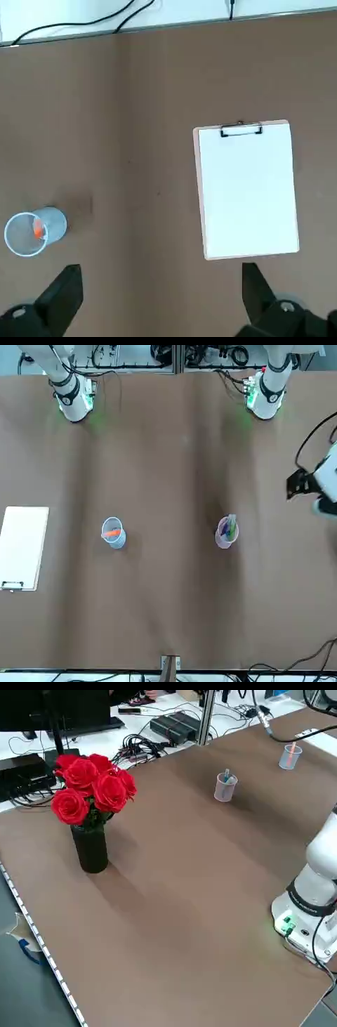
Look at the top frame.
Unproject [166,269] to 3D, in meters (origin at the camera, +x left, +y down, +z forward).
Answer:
(0.004, 0.237, 0.634)

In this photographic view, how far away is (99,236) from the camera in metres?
0.643

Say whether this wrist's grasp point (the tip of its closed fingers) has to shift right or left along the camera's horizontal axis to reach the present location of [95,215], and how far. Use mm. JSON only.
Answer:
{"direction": "left", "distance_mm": 167}

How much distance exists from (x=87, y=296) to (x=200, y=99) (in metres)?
0.531

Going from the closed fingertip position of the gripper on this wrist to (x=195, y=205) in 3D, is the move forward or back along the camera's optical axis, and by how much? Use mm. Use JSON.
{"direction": "forward", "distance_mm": 475}

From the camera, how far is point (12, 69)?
655 mm

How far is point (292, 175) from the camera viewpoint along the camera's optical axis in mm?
618

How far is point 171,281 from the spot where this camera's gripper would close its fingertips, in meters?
0.522

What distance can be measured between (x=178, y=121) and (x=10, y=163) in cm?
40.9

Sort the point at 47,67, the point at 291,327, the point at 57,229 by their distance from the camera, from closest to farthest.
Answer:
1. the point at 291,327
2. the point at 57,229
3. the point at 47,67

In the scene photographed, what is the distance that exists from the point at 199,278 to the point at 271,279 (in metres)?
0.167

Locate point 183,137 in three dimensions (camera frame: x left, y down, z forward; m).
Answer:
(-0.036, -0.073, 0.633)

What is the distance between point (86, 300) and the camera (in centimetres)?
64.4

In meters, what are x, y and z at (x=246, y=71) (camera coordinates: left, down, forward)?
(-0.181, -0.227, 0.626)

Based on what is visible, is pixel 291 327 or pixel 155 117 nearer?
pixel 291 327

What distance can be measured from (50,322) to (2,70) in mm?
712

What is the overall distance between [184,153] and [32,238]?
0.385 metres

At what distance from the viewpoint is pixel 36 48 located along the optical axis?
0.652 m

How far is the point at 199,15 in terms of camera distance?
0.636 m

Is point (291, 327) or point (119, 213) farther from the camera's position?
point (119, 213)

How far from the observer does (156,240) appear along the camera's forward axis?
636 millimetres

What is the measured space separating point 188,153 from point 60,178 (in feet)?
1.009

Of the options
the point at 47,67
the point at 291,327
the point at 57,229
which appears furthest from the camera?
the point at 47,67

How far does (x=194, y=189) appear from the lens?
0.631 m

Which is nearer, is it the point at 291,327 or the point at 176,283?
the point at 291,327

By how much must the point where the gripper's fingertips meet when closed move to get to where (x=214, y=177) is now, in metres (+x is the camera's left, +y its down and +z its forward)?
(-0.109, -0.035, 0.472)

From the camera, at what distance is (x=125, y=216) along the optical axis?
64.0 centimetres
